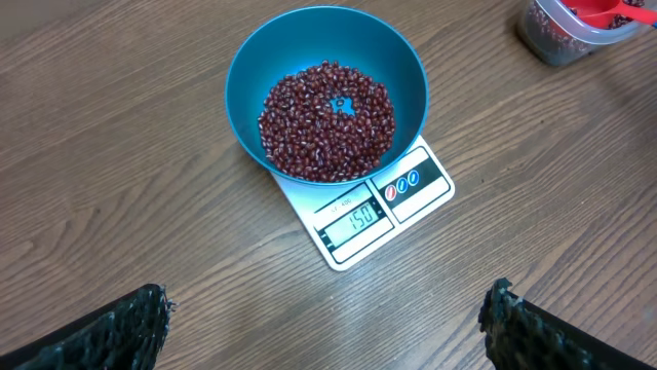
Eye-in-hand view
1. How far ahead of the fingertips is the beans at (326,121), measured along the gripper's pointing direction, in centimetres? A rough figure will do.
25 cm
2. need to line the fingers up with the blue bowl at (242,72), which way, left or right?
left
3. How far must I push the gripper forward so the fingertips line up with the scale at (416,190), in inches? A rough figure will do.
9 in
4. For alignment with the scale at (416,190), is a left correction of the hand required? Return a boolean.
false
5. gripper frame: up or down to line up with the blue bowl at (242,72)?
up
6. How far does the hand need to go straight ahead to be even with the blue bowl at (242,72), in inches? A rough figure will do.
9 in
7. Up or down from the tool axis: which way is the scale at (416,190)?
down
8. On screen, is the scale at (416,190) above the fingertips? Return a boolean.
true
